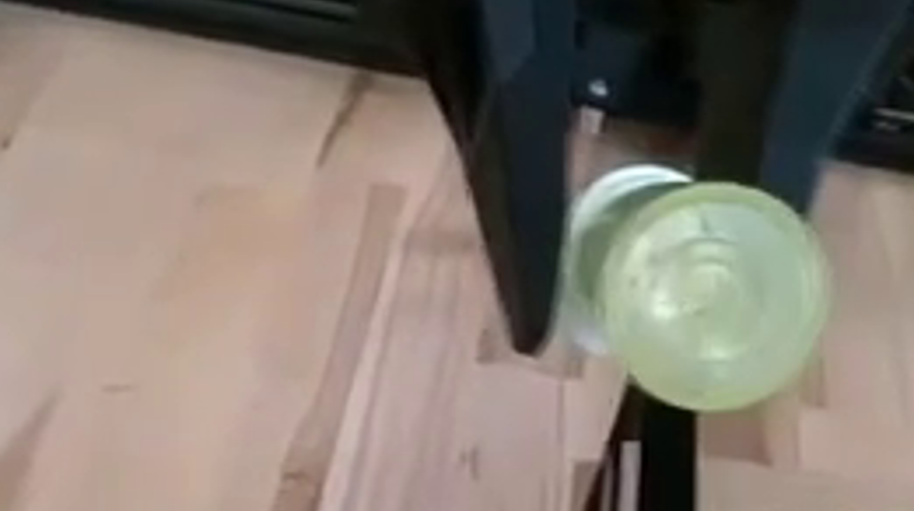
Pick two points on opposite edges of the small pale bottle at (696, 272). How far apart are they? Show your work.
Real size ~ 2.0 cm
Endpoints: (665, 400), (719, 182)
Size in the image = sqrt((719 - 665)**2 + (400 - 182)**2) = 225 px
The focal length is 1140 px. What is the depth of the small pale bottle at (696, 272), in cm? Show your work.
Distance from the camera = focal length * real size / size in the image = 1140 * 2.0 / 225 = 10.1 cm
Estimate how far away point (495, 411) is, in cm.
44.0
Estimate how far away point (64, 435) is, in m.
0.405
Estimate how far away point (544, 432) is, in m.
0.437
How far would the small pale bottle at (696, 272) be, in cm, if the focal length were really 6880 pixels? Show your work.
Distance from the camera = focal length * real size / size in the image = 6880 * 2.0 / 225 = 61.2 cm
